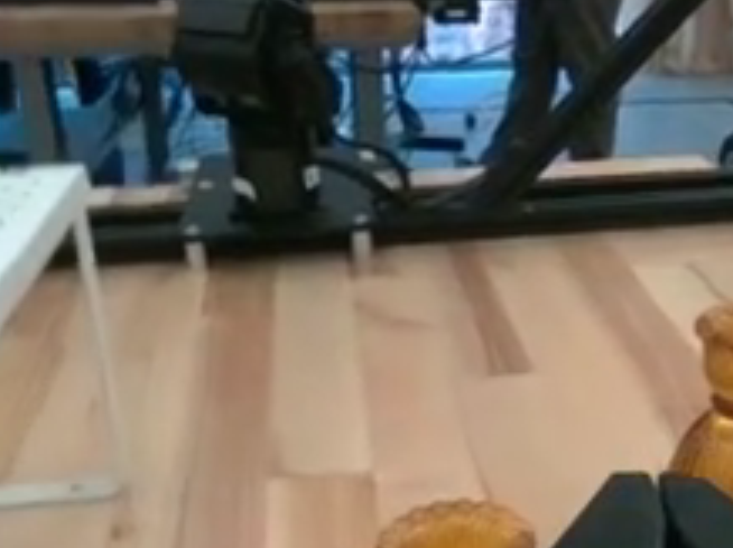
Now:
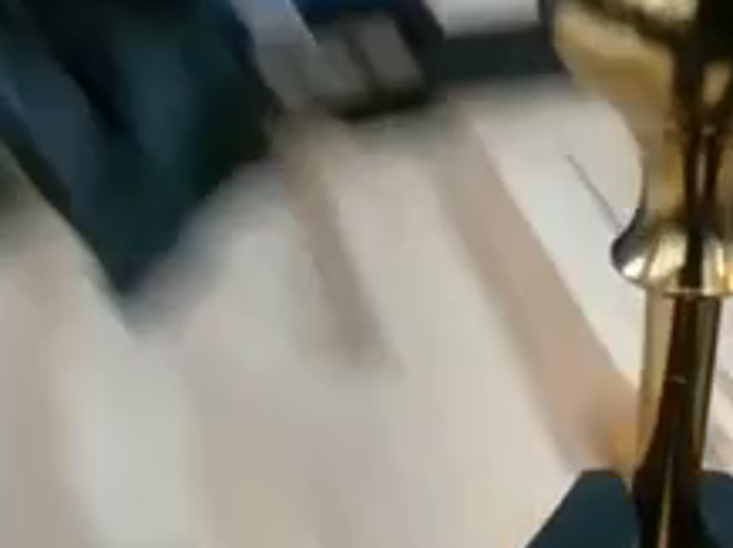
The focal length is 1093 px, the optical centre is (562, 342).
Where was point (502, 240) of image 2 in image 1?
[629, 305]
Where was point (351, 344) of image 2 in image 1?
[496, 356]
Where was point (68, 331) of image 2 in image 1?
[274, 342]
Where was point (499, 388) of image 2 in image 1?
[620, 389]
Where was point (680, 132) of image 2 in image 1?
moved
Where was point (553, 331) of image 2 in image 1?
[667, 358]
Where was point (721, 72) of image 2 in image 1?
moved
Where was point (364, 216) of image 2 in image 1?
[515, 288]
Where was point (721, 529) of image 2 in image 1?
on the gripper
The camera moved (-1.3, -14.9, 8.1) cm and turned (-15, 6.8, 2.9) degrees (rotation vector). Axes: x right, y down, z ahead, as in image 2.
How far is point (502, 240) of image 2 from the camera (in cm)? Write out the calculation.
Match in image 1: (629, 305)
Lens distortion: small
Without the rotation = (629, 305) rotated by (15, -6.8, -2.9) degrees = (489, 9)
Parallax in y = 9 - 240 = -231 px
Pixels from centre = 9 - 342 = -333 px
Depth = (focal length * move down - pixels from centre * move ahead) / parallax = (1093 * (-14.9) - (-333) * 8.1) / (-231) = (-16285.7 - (-2697.3)) / (-231) = -13588.4 / (-231) = 58.8 cm
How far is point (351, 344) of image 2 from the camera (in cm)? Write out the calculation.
Match in image 1: (496, 356)
Lens distortion: small
Without the rotation = (496, 356) rotated by (15, -6.8, -2.9) degrees = (353, 69)
Parallax in y = 69 - 344 = -275 px
Pixels from centre = 69 - 342 = -273 px
Depth = (focal length * move down - pixels from centre * move ahead) / parallax = (1093 * (-14.9) - (-273) * 8.1) / (-275) = (-16285.7 - (-2211.3)) / (-275) = -14074.4 / (-275) = 51.2 cm
